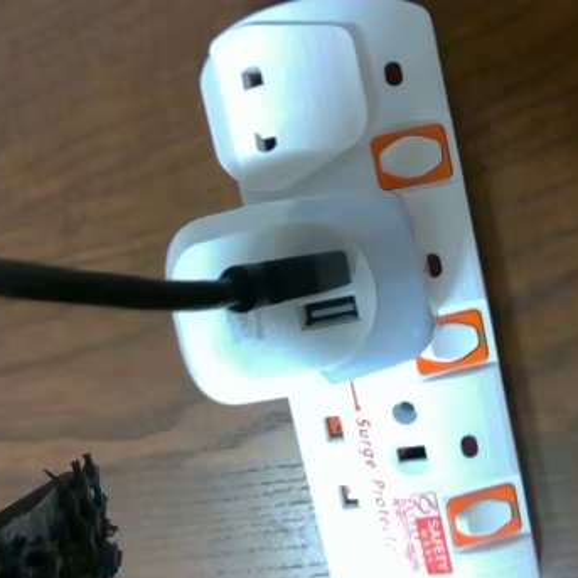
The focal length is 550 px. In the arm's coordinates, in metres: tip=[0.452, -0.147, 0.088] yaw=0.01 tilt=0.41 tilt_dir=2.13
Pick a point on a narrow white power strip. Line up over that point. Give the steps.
Narrow white power strip: pixel (324, 86)
Spot straight below the gripper: (402, 398)
Error right in the image: about -0.022 m
Error up in the image: about 0.090 m
Image right, in the arm's axes = (cos(yaw), sin(yaw)) = (cos(0.01), sin(0.01)) = (1.000, 0.010)
Image up, in the arm's axes = (-sin(yaw), cos(yaw)) = (-0.010, 1.000)
Move = error right * image right + error up * image up = -0.022 * (1.000, 0.010) + 0.090 * (-0.010, 1.000) = (-0.023, 0.090) m
Goal = tip + move = (0.452, -0.147) + (-0.023, 0.090) = (0.429, -0.057) m
Distance to move = sqrt((-0.023)^2 + 0.090^2) = 0.093 m
Lined up before moving (within 0.02 m)? 0.093 >= 0.02, so no
